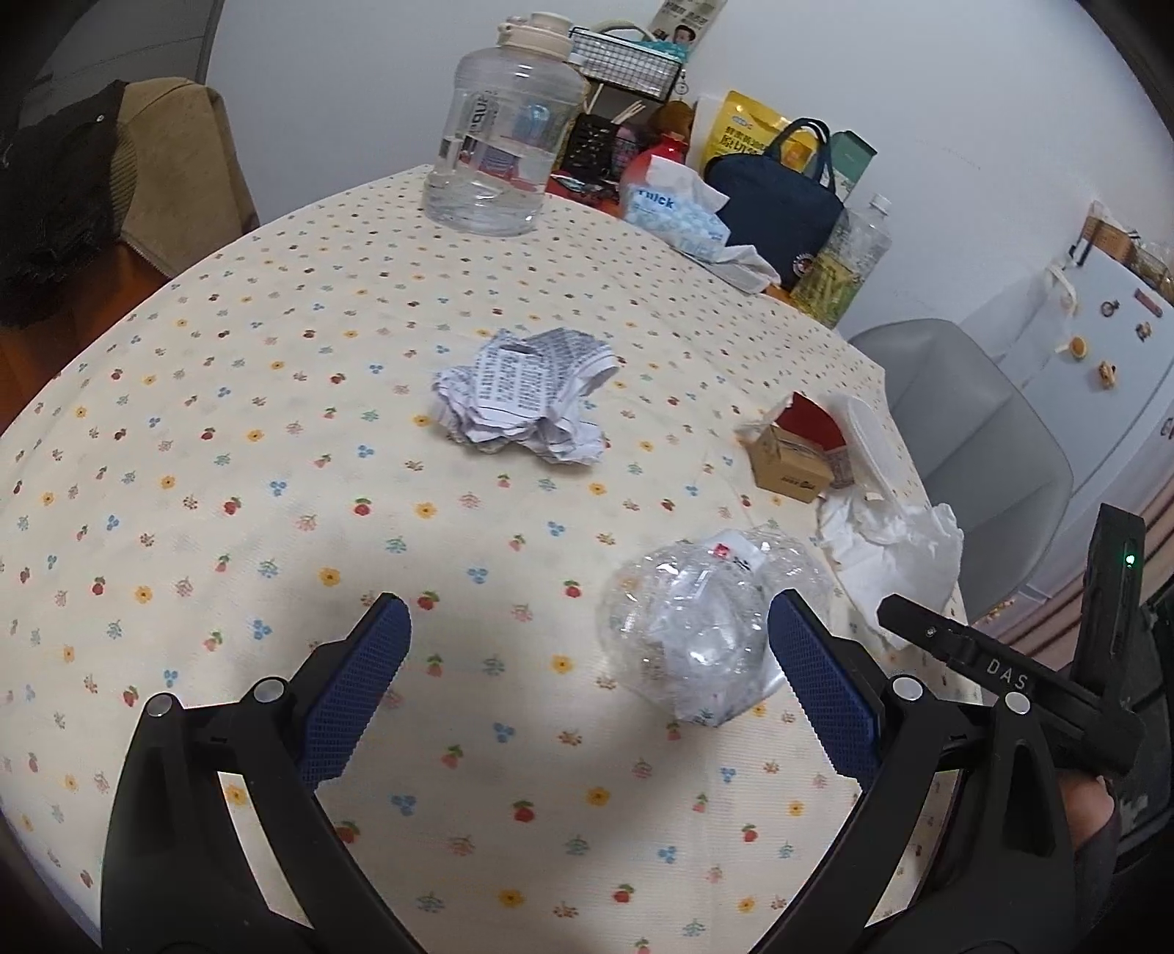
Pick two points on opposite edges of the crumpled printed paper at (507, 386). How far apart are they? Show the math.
Real span ~ 6.4 cm
Edges: (437, 375), (586, 400)
Apparent span = sqrt((586 - 437)**2 + (400 - 375)**2) = 151 px
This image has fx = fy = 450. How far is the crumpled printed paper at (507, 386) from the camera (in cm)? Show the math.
Depth = focal length * real span / apparent span = 450 * 6.4 / 151 = 19.1 cm
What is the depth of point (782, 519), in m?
0.248
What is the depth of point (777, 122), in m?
0.571
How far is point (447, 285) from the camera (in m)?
0.286
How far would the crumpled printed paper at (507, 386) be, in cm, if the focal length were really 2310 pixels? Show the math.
Depth = focal length * real span / apparent span = 2310 * 6.4 / 151 = 97.9 cm
